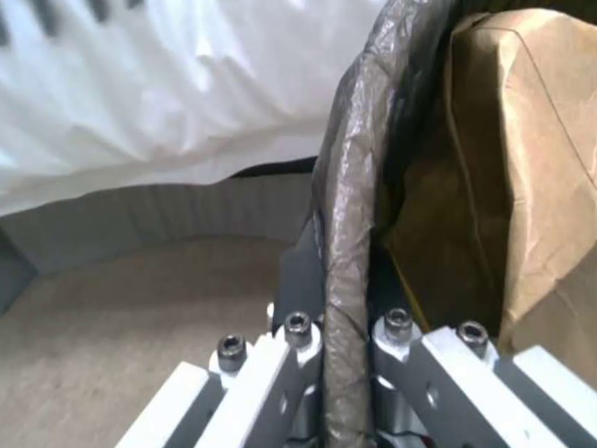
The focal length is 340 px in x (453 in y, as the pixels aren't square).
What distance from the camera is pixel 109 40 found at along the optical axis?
14.21 inches

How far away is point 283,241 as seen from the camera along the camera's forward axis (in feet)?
2.39

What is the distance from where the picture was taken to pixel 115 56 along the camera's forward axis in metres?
0.37

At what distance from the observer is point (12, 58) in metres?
0.37

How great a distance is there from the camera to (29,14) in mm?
351

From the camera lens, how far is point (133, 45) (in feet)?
1.19

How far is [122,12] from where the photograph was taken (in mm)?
348
